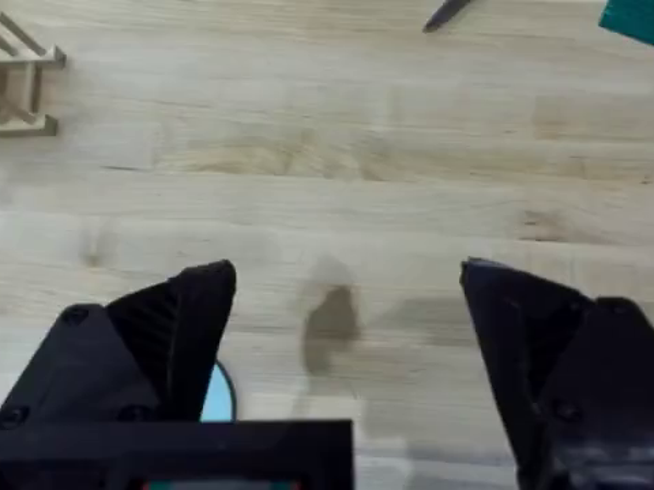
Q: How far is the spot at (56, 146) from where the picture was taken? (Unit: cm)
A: 45.8cm
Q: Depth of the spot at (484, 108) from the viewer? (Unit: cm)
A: 43.5cm
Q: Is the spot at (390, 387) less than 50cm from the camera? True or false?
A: true
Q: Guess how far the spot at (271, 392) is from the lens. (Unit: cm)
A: 40.5cm
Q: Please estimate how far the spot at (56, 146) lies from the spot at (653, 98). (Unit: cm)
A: 53.3cm
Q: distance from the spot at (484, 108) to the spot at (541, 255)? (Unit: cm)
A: 13.8cm
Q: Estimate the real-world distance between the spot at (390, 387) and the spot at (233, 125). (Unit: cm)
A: 26.4cm
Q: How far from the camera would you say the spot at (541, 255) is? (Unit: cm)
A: 40.8cm
